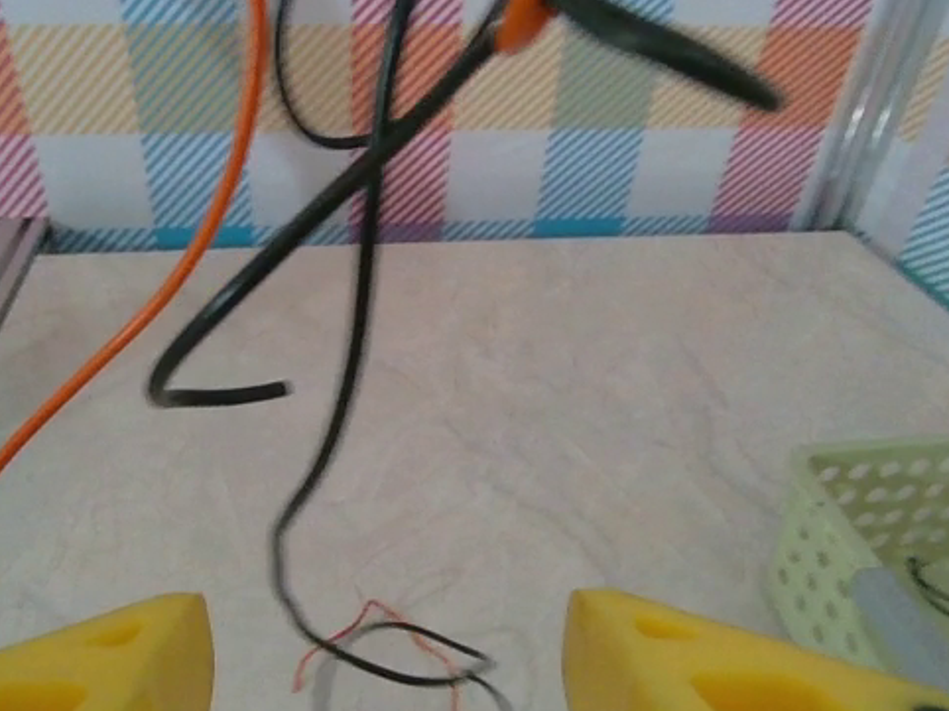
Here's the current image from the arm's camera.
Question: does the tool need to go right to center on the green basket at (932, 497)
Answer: yes

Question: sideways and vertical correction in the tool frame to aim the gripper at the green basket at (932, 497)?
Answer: right by 258 millimetres; down by 151 millimetres

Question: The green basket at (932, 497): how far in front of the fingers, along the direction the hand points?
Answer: 223 millimetres

